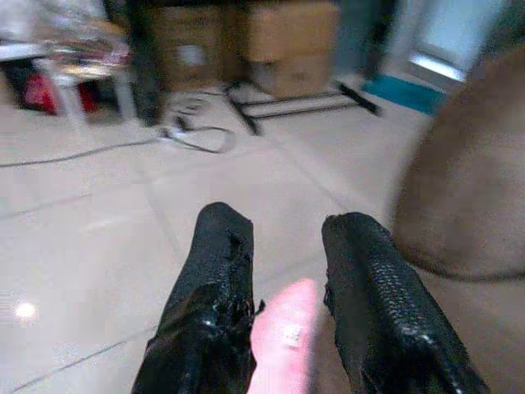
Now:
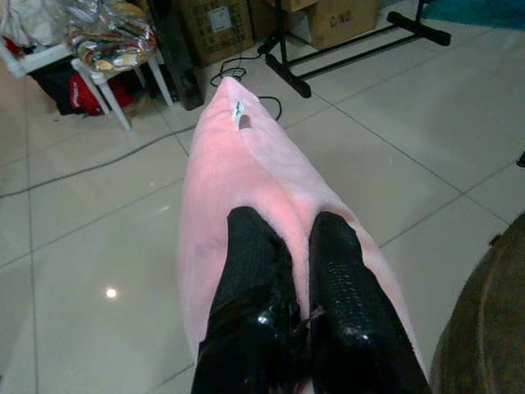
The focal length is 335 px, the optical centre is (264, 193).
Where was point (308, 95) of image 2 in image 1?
[259, 134]
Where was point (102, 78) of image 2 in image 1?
[70, 81]
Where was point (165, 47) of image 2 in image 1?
[135, 67]
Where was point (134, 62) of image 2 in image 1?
[103, 73]
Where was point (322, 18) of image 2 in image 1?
[283, 73]
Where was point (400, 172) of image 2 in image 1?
[322, 209]
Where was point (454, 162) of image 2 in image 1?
[366, 207]
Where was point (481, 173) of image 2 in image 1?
[386, 219]
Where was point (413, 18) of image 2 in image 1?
[356, 90]
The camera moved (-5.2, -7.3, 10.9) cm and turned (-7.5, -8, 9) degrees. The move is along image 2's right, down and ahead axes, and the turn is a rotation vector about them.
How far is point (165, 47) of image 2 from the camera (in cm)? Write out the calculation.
In image 1: (135, 67)
Lens distortion: small
Corrected for the turn = (135, 67) rotated by (7.5, 8, -9) degrees = (159, 41)
Shift in x = 159 - 165 = -6 px, too small to triangulate
Estimated depth ~ 117.6 cm
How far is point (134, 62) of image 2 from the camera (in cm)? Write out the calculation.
In image 1: (103, 73)
Lens distortion: small
Corrected for the turn = (103, 73) rotated by (7.5, 8, -9) degrees = (131, 53)
Shift in y = 53 - 62 = -9 px, too small to triangulate
Estimated depth ~ 113.7 cm
